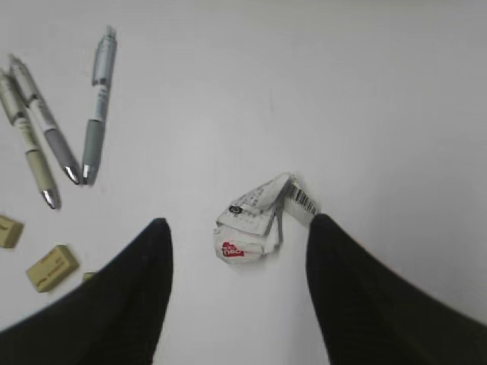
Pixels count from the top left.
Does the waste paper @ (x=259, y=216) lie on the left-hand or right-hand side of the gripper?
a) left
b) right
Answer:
b
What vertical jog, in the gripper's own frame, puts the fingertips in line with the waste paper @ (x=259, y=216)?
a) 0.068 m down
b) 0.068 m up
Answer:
a
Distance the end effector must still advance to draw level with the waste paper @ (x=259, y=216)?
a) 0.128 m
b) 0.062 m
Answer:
a
